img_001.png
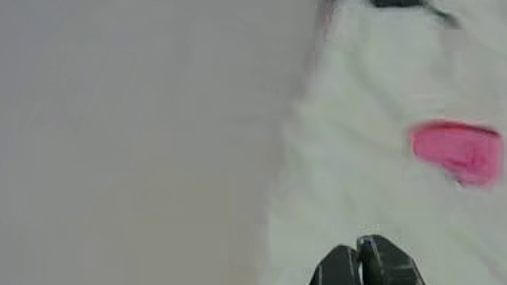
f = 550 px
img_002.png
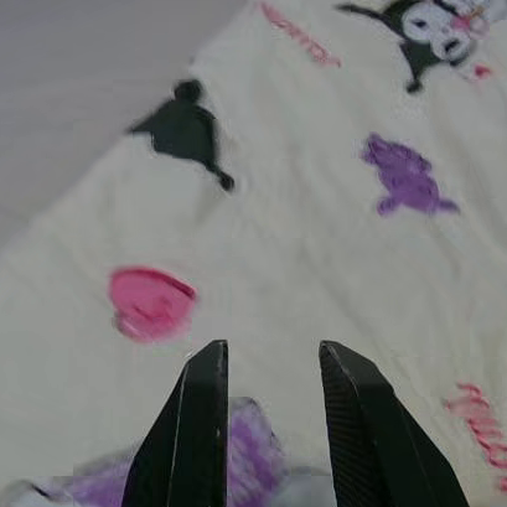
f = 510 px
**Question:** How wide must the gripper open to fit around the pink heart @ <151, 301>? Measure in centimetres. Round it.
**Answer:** Measured across, the pink heart @ <151, 301> comes to 6 cm.

